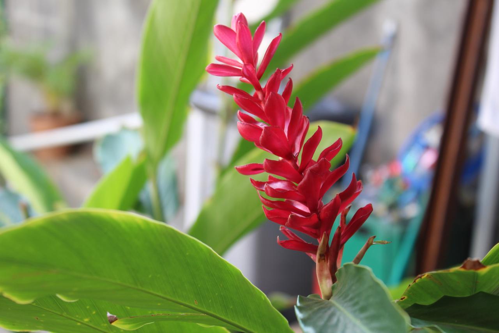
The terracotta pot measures 18.6 centimetres across.
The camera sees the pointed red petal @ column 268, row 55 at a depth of 40.9 centimetres.
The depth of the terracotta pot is 269.8 centimetres.
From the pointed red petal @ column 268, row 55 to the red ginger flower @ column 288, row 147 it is 5.5 centimetres.
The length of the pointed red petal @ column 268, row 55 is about 2.8 centimetres.
